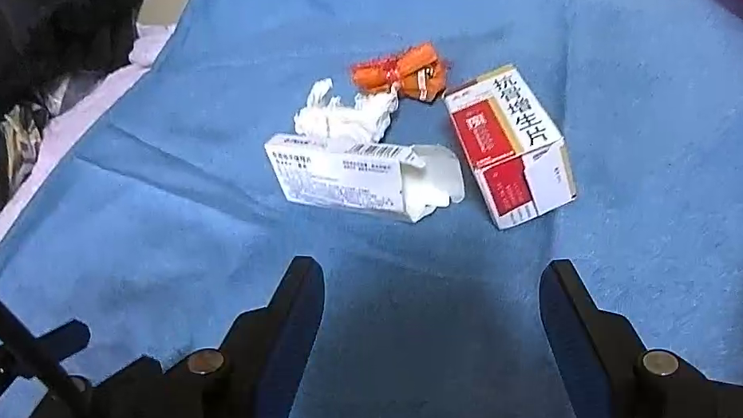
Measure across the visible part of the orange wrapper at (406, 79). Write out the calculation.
Real size ~ 6.9 cm
Endpoints: (363, 93), (447, 66)
Apparent size = sqrt((447 - 363)**2 + (93 - 66)**2) = 88 px
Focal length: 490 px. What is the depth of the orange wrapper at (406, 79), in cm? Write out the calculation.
Depth = focal length * real size / apparent size = 490 * 6.9 / 88 = 38.4 cm
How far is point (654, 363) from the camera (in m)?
0.074
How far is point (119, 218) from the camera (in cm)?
34.7
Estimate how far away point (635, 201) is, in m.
0.253
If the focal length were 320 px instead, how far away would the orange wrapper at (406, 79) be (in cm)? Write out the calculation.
Depth = focal length * real size / apparent size = 320 * 6.9 / 88 = 25.1 cm
